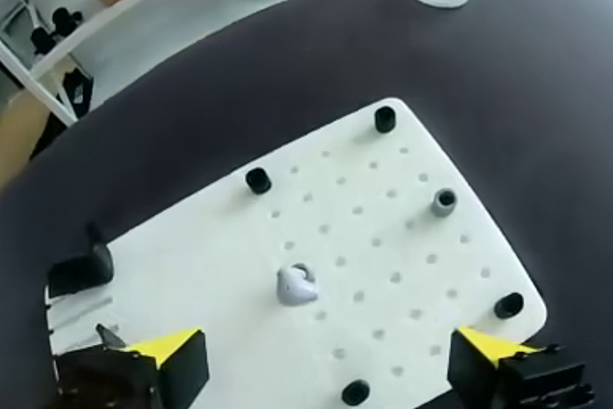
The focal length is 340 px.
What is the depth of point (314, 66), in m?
0.235
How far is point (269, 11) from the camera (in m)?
0.280
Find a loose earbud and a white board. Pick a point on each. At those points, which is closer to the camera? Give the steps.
Loose earbud: at (298, 284), depth ≈ 13.0 cm
White board: at (398, 204), depth ≈ 17.4 cm
Depths: 13.0 < 17.4
Closer to the camera: loose earbud
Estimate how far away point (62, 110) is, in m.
1.026
